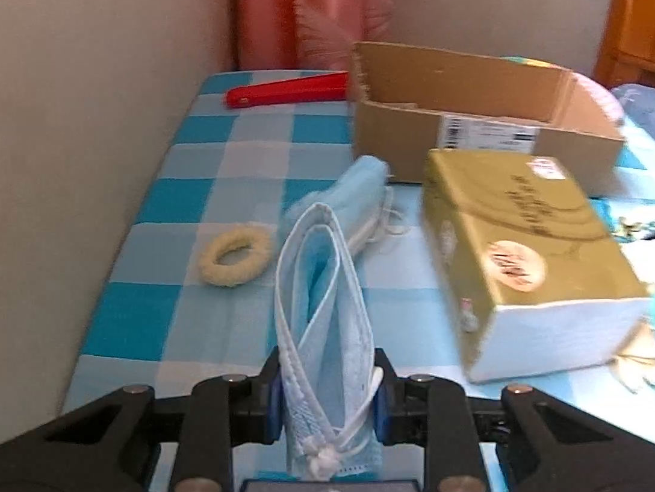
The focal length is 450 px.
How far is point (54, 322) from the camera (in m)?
0.201
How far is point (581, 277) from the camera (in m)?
0.191
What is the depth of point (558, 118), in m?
0.414
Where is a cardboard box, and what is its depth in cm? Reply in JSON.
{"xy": [483, 87], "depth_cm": 40.9}
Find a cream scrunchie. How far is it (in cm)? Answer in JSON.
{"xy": [256, 239], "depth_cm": 27.2}
